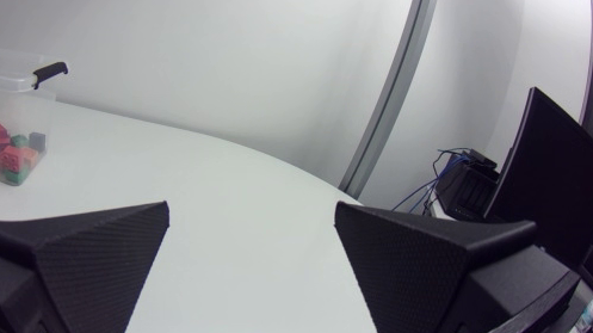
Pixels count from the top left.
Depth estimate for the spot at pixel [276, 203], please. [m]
~0.568 metres

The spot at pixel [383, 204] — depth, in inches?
~49.0 inches

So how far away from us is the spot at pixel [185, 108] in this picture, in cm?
~71.6 centimetres

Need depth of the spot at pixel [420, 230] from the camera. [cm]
~6.1 centimetres

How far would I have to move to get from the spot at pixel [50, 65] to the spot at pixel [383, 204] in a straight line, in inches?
~51.2 inches

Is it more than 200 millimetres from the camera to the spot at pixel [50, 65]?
yes

